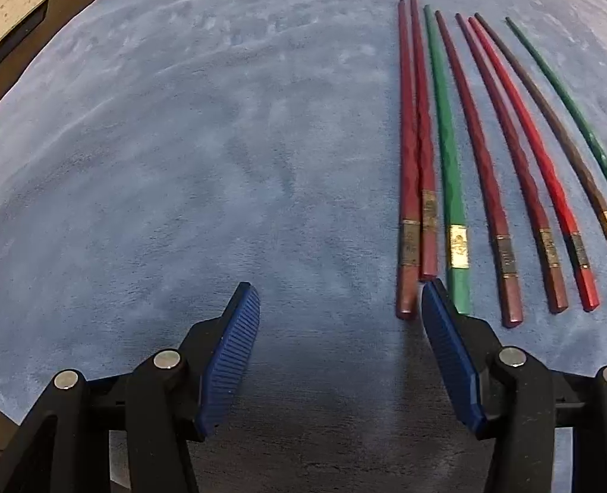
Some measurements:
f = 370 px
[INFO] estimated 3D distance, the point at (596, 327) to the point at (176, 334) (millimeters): 181
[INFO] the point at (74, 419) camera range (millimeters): 61
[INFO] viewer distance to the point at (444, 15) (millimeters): 232
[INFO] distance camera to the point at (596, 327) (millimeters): 128
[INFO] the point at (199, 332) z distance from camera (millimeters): 95
